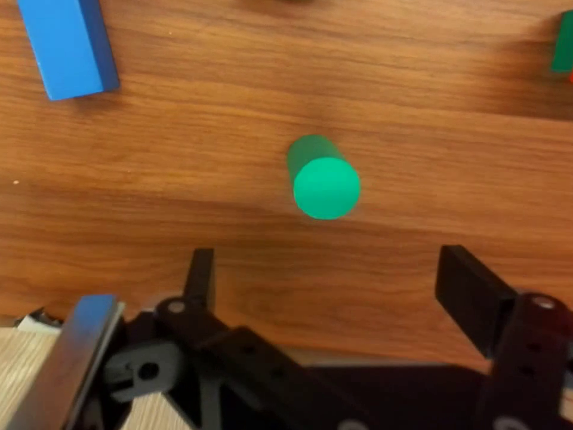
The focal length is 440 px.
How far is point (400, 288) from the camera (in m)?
0.27
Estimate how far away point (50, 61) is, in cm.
20.8
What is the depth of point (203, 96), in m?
0.24
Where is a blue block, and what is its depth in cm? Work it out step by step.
Pixel: (67, 48)
Endpoints: (34, 53), (107, 34)
Size in the image = √((107 - 34)² + (53 - 34)²) = 75 px
Real size ≈ 3.7 cm
Distance from the camera = focal length × real size / size in the image = 440 × 3.7 / 75 = 21.7 cm
